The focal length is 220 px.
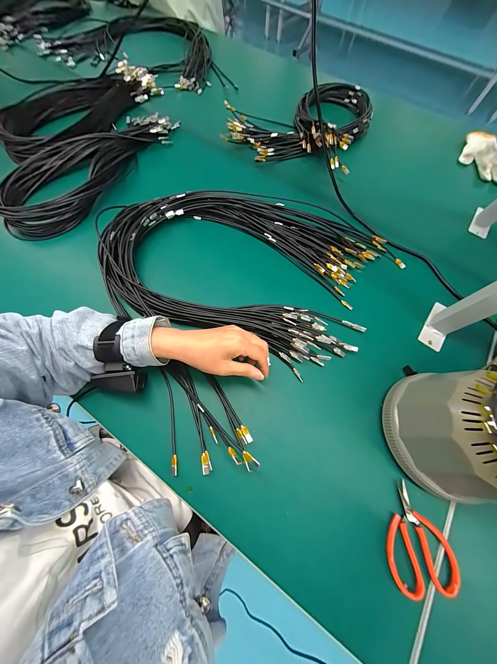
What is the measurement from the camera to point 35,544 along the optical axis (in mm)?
166

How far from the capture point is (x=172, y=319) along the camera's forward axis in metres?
0.368

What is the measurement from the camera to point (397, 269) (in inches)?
17.93

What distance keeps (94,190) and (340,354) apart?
22.48 inches

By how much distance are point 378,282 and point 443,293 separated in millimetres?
124

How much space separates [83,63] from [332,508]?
1.389 m

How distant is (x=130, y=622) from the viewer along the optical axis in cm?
14.9

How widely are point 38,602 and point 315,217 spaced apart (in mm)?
580

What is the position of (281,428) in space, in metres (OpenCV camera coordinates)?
(0.051, 0.146, 0.336)

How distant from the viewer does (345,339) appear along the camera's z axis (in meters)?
0.386

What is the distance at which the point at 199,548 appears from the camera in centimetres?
33.1

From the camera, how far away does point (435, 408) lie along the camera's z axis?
0.265 meters

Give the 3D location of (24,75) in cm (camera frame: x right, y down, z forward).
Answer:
(-67.4, -77.0, 66.7)

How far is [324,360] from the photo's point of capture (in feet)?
1.202

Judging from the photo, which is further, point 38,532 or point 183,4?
point 183,4

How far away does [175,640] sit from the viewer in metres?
0.141

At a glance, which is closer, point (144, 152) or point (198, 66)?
point (144, 152)

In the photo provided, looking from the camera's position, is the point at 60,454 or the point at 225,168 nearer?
the point at 60,454

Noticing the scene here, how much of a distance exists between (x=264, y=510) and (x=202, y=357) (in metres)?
0.228

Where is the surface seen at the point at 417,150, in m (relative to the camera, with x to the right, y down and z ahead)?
(0.491, -0.524, 0.642)

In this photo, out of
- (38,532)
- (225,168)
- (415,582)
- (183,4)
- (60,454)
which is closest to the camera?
(38,532)

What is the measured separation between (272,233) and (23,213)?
48.3 cm

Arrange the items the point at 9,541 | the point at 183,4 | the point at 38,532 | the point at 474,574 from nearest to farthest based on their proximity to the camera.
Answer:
1. the point at 9,541
2. the point at 38,532
3. the point at 474,574
4. the point at 183,4
